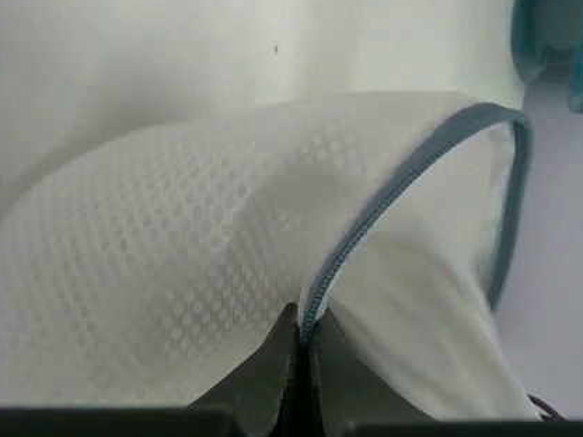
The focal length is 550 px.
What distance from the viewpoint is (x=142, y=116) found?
202mm

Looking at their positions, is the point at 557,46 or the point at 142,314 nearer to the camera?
the point at 142,314

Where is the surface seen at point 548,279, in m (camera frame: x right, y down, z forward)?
(0.366, 0.087, 0.763)

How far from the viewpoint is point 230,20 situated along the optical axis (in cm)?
23.3

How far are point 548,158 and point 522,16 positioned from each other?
0.231 meters

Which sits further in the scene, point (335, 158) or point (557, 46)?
point (557, 46)

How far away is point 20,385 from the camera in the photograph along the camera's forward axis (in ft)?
0.487

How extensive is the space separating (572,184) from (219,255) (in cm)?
74.1

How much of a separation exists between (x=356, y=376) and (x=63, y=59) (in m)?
0.138

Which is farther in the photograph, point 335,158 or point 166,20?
point 166,20

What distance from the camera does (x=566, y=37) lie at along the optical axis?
0.614 meters

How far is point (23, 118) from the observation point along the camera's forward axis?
16.5 cm

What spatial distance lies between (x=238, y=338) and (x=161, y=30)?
12.0 cm

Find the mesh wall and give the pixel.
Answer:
[145, 257]

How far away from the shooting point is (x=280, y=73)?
269 millimetres

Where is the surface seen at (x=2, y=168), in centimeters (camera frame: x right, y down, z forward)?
(-8.4, -1.4, 16.2)

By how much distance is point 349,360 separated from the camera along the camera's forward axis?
0.329 ft

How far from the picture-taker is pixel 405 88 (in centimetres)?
39.8
